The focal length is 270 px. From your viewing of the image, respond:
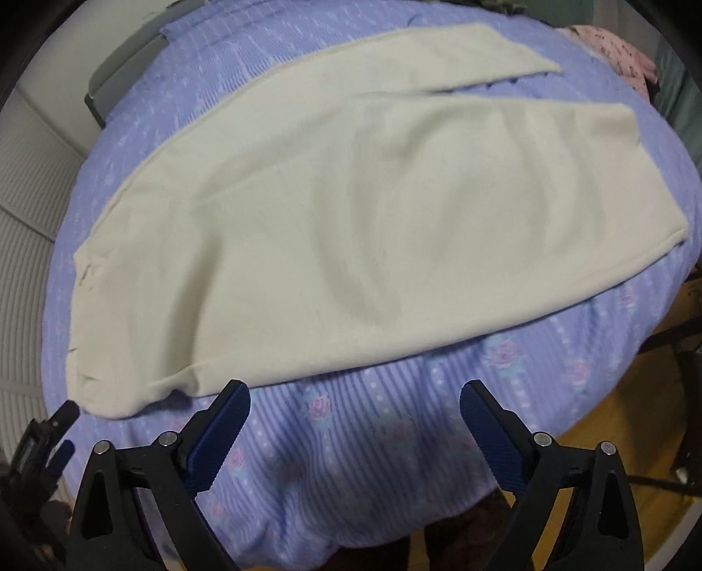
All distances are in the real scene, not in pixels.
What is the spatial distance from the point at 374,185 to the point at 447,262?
0.079 metres

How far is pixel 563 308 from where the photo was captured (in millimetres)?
154

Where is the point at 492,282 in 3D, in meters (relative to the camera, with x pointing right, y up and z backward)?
(0.096, 0.014, -0.168)

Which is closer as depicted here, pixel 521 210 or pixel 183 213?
pixel 521 210

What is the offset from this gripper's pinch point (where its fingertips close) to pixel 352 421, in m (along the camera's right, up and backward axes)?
(-0.003, -0.046, -0.043)

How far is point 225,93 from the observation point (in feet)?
1.009

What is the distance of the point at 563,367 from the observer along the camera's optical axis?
0.149 meters

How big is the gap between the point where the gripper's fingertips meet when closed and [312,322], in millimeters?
67

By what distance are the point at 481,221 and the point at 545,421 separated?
156mm

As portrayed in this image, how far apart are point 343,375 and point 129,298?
25.5cm

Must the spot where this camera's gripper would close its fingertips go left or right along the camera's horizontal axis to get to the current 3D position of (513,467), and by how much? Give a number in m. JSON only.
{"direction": "right", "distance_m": 0.049}

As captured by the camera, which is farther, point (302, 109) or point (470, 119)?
point (302, 109)

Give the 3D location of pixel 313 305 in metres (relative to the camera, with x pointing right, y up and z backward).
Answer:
(-0.029, -0.003, -0.187)

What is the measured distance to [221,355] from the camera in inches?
7.67

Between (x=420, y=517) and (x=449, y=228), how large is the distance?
8.15 inches

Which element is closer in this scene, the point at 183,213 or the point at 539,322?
the point at 539,322

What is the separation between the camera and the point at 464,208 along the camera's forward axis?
17.9cm

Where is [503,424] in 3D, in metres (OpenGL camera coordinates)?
(0.051, -0.042, -0.074)

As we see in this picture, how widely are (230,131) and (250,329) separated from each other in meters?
0.253

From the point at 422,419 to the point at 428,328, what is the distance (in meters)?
0.061

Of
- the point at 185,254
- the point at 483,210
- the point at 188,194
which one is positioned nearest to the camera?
the point at 483,210

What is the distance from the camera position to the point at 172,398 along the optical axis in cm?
20.2

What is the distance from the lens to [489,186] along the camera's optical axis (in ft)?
0.587

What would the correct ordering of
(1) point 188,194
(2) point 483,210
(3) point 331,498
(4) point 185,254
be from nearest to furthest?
(3) point 331,498, (2) point 483,210, (4) point 185,254, (1) point 188,194

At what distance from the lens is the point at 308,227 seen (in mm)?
196

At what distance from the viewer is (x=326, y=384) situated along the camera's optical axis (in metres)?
0.181

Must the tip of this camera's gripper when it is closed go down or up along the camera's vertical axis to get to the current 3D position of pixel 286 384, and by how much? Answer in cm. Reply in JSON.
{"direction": "down", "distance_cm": 2.4}
